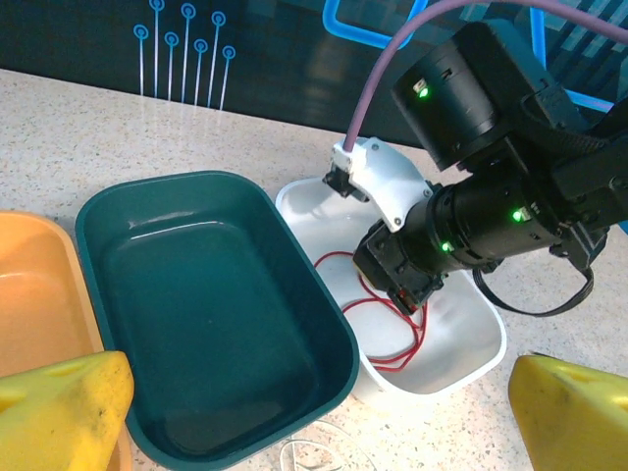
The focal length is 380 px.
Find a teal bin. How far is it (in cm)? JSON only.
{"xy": [232, 333], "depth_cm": 33.5}
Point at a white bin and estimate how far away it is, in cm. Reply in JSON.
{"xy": [465, 338], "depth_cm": 38.5}
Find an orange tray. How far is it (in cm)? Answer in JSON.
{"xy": [49, 328], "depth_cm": 29.4}
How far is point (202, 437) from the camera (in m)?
0.275
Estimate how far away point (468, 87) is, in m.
0.198
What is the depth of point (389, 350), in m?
0.373
